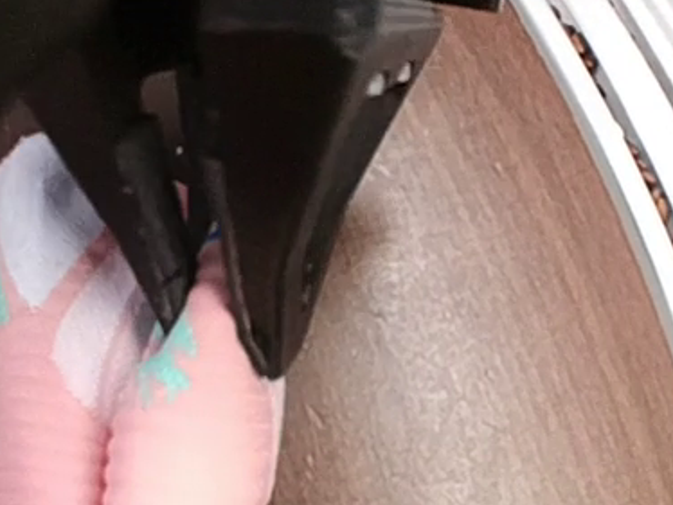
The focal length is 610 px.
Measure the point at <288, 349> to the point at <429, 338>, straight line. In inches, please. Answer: 2 in
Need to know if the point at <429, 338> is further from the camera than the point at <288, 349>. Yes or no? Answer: yes
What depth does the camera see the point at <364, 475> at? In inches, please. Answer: 5 in
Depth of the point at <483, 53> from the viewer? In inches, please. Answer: 7 in
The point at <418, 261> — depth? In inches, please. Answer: 6 in
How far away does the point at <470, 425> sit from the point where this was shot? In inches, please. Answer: 6 in
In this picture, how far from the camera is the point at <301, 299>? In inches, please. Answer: 4 in
